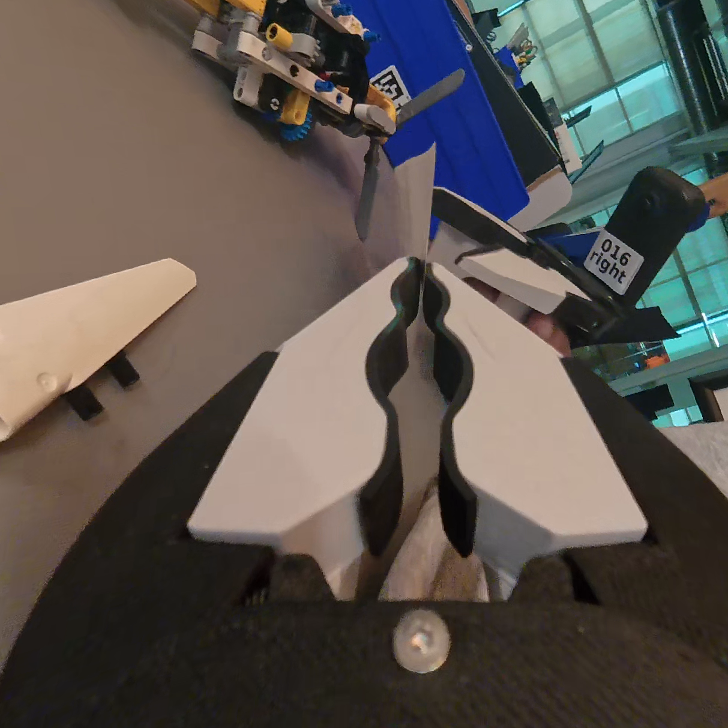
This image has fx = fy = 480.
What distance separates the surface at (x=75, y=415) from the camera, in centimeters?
13.0 centimeters
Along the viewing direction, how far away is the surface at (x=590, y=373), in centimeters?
8.7 centimeters
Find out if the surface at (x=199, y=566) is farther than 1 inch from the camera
yes
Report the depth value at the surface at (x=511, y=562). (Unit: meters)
0.073 meters
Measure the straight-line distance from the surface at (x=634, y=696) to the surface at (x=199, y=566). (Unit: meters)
0.051 meters
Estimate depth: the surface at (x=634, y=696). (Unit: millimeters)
47 millimeters
